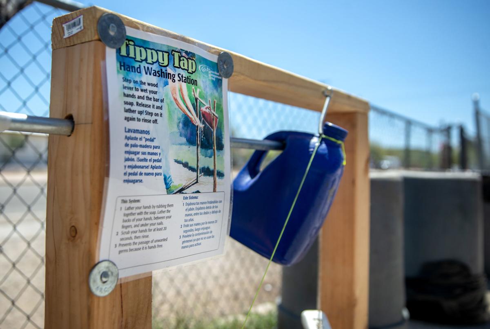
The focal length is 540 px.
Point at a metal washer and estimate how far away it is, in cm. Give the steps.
Location: (103, 278)
Opposite edges: (96, 295), (110, 260)
Size in the image = √((110 − 96)² + (295 − 260)²) = 38 px
Physical size ≈ 4.7 cm
Distance = focal length × physical size / size in the image = 540 × 4.7 / 38 = 66.8 cm
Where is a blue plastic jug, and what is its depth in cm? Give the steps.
Location: (281, 191)
Opposite edges: (251, 249), (332, 124)
Size in the image = √((332 − 251)² + (249 − 124)²) = 149 px
Physical size ≈ 26.2 cm
Distance = focal length × physical size / size in the image = 540 × 26.2 / 149 = 95.0 cm
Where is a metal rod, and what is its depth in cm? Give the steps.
Location: (256, 144)
Opposite edges: (231, 142), (283, 145)
Size in the image = √((283 − 231)² + (145 − 142)²) = 52 px
Physical size ≈ 9.5 cm
Distance = focal length × physical size / size in the image = 540 × 9.5 / 52 = 98.7 cm
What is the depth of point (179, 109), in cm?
74.2
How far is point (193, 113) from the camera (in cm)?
76.1
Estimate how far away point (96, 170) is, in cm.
67.9
